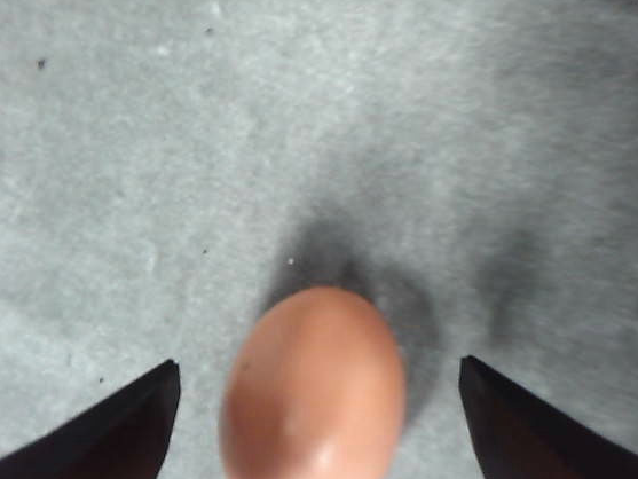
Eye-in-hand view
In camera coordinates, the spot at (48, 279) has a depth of 0.17 metres.
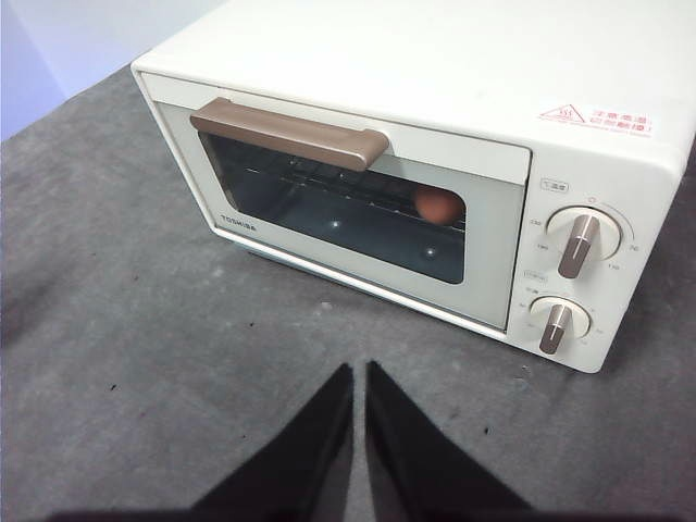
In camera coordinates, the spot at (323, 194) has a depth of 0.51 metres.
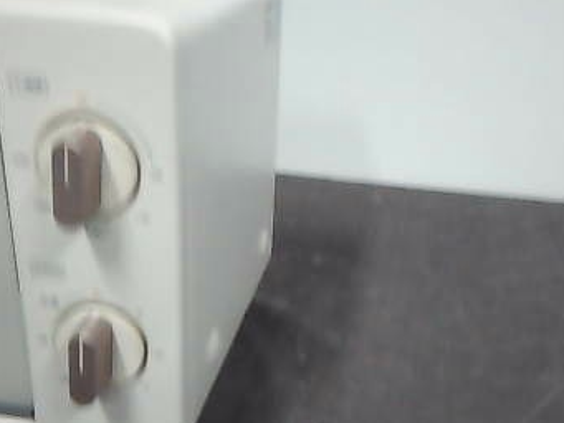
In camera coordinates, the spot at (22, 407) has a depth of 0.31 metres.
